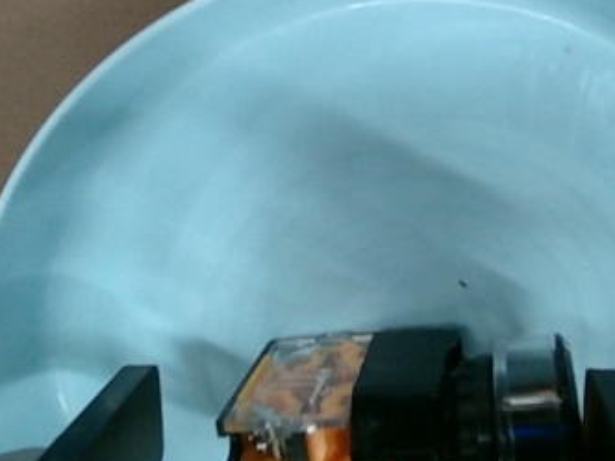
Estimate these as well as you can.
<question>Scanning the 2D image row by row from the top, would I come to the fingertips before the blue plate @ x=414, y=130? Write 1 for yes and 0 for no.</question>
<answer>0</answer>
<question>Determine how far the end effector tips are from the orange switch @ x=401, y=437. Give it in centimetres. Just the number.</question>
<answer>4</answer>
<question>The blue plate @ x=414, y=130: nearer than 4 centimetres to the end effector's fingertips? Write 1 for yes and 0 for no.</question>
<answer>0</answer>
